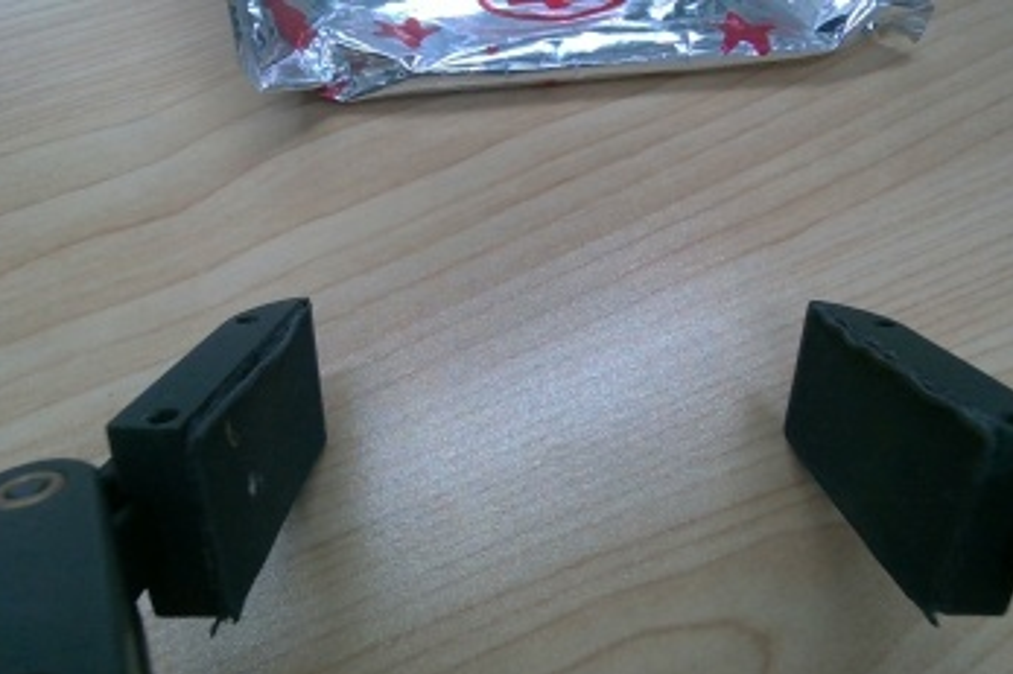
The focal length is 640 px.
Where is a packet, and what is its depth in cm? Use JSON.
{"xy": [556, 36], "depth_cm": 13.5}
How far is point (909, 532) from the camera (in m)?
0.07
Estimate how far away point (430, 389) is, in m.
0.11
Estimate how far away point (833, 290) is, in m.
0.12
